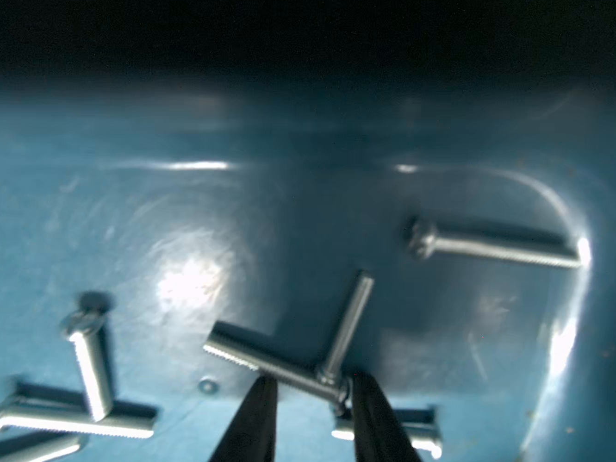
Q1. my fingertips and the longer screw at [429, 241]: how far apart (centimeters)? Roughly is fine.
A1. Around 5 centimetres

Q2. In this image, is the thin screw at [84, 322] less than 10 centimetres from the tips of the fingers?
A2. Yes

